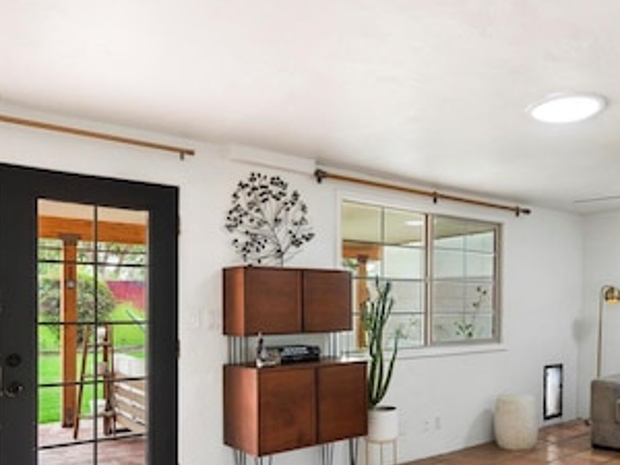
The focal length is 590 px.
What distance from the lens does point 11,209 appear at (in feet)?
11.1

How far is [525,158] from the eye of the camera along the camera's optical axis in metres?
3.99

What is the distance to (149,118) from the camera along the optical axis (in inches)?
141

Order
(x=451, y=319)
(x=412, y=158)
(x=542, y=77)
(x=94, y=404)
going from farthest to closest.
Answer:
1. (x=451, y=319)
2. (x=412, y=158)
3. (x=94, y=404)
4. (x=542, y=77)

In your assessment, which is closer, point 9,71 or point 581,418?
point 9,71

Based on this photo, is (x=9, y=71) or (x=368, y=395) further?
(x=368, y=395)

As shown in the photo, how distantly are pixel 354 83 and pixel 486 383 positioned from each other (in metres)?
3.48

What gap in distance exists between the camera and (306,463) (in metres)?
4.14

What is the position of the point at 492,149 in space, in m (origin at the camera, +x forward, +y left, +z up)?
(3.83, -1.23, 0.54)

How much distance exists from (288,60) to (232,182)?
153cm

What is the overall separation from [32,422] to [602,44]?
332 cm

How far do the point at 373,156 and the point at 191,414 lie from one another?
2.09 m

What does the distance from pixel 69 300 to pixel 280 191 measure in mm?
1493

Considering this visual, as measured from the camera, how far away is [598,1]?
194 centimetres

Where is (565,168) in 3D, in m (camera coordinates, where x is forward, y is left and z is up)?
(4.22, -1.92, 0.48)

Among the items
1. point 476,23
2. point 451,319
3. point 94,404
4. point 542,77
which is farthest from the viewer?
point 451,319

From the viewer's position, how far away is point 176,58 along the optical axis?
271 centimetres

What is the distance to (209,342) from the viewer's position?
387 centimetres

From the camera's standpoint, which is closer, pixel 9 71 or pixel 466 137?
pixel 9 71

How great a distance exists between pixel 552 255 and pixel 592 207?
622 mm

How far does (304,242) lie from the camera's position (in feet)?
14.1

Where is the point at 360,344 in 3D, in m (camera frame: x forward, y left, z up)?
(4.65, -0.43, -0.91)

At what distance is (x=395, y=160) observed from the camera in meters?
4.24
